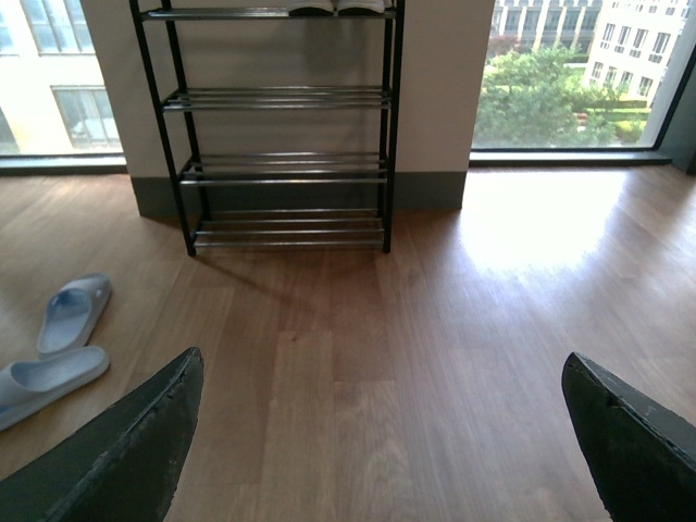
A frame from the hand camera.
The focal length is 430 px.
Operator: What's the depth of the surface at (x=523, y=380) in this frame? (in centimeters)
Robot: 74.4 cm
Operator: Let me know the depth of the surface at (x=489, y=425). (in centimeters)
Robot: 67.1 cm
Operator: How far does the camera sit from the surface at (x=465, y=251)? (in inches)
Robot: 43.2 in
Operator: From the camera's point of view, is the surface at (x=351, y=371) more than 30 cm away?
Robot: Yes
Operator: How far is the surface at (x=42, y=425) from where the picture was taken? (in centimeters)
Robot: 67.2 cm
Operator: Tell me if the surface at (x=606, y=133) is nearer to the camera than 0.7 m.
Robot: No
